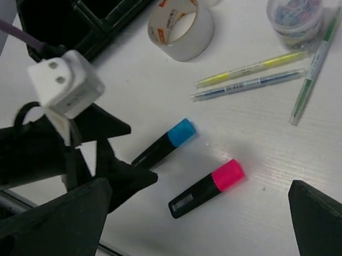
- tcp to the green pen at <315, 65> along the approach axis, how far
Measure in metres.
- That'd be 0.22 m.
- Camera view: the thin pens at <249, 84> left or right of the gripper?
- Right, judging by the image.
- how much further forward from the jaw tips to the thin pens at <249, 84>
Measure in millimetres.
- Close to 227 mm.
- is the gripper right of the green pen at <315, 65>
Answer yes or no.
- no
